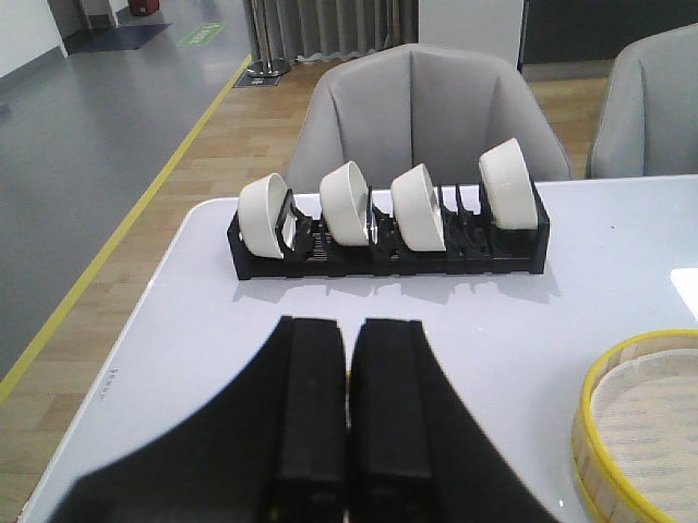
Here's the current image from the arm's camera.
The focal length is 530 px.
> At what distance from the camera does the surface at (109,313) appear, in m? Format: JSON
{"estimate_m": 1.86}
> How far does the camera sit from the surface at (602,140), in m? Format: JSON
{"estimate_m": 0.91}
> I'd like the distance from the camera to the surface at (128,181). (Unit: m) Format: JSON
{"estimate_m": 2.65}
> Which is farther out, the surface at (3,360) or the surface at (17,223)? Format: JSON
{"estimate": "surface at (17,223)"}
